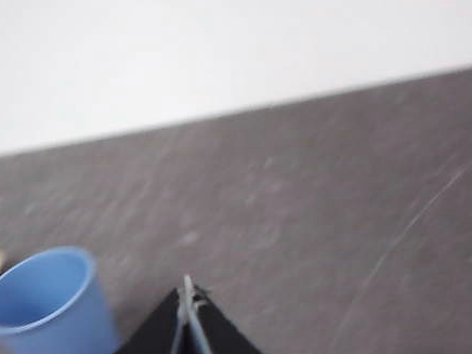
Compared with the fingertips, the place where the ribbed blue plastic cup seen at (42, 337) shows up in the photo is lower.
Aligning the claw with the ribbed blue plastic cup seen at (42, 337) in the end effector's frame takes 9.2 cm to the left and 11.9 cm down.
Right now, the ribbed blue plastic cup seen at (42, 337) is 20.9 cm from the gripper tips.
